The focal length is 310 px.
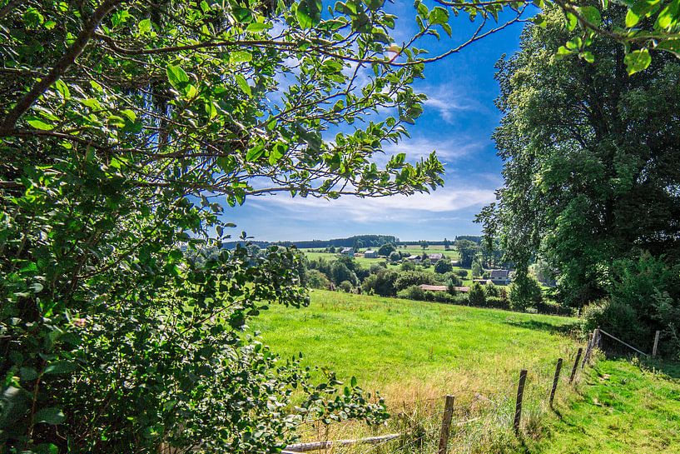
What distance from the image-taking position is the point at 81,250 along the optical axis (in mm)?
1330

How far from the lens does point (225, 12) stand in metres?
1.13

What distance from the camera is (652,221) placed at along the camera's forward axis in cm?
1359

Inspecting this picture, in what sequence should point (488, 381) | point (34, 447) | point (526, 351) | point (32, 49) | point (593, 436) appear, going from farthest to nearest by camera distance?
1. point (526, 351)
2. point (488, 381)
3. point (593, 436)
4. point (32, 49)
5. point (34, 447)

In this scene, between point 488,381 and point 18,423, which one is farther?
point 488,381

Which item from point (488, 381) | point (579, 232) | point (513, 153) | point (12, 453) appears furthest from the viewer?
point (513, 153)

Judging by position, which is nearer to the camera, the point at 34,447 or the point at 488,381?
the point at 34,447

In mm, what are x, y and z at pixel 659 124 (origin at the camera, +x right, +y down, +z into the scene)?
(13867, -4442, 13469)

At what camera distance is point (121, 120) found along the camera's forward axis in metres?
1.13

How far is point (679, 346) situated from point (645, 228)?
18.5 ft

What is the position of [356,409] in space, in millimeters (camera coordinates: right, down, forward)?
(131, 1436, 2445)

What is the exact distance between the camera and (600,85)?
50.9 feet

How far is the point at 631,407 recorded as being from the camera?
7355 millimetres

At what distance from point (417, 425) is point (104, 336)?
4.67 meters

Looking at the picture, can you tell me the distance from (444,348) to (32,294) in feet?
43.7

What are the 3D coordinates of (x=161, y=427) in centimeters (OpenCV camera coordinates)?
(-86, 97, 150)

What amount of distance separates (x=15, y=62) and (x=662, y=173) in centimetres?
2068

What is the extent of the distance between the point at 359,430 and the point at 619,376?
944cm

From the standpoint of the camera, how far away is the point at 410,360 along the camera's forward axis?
11.0m

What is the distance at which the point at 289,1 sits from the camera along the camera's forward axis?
2562mm

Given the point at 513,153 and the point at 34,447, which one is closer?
the point at 34,447

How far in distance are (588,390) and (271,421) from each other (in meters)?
9.63

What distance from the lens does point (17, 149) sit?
1522mm
